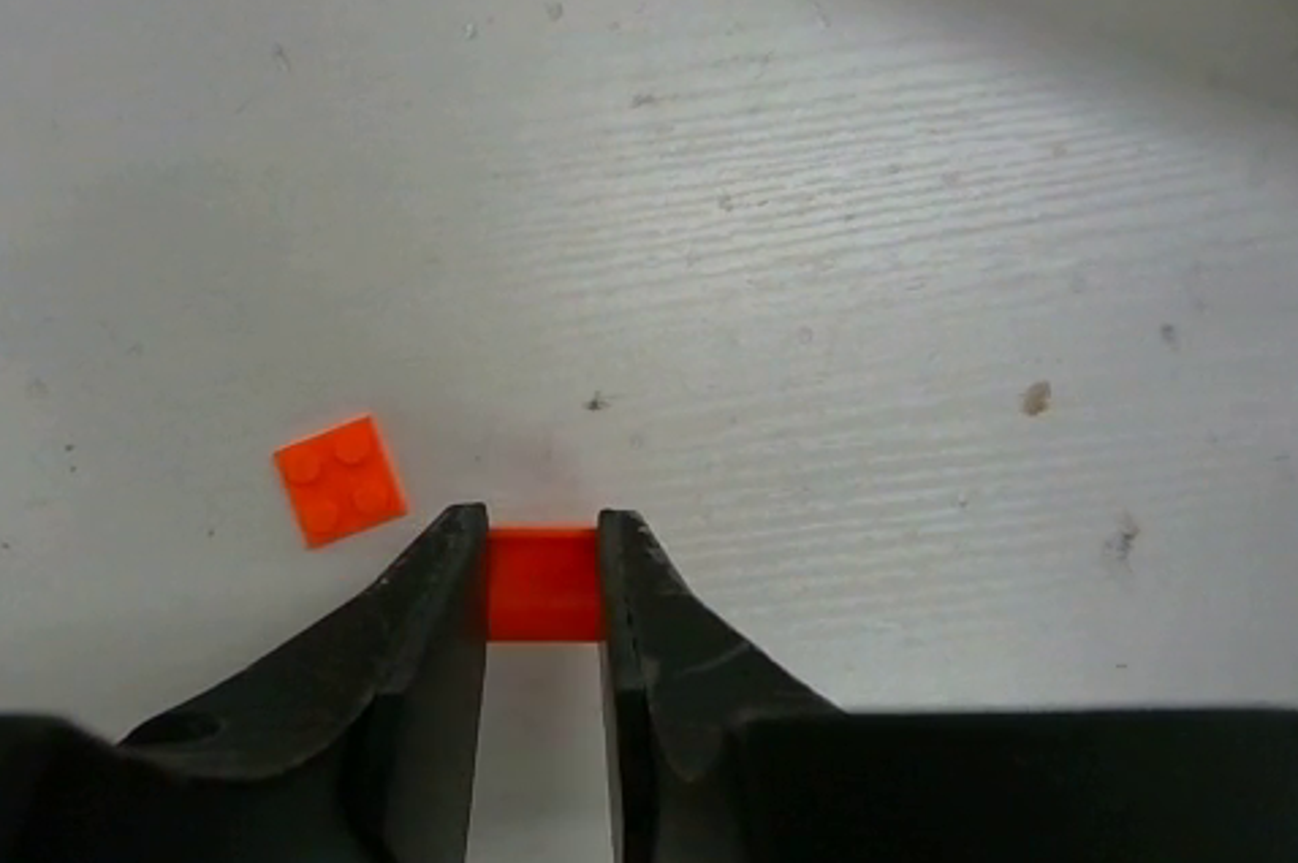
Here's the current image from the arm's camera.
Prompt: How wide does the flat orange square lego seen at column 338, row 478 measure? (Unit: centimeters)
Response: 1.7 cm

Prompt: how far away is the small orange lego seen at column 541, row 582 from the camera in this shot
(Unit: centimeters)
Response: 14.7 cm

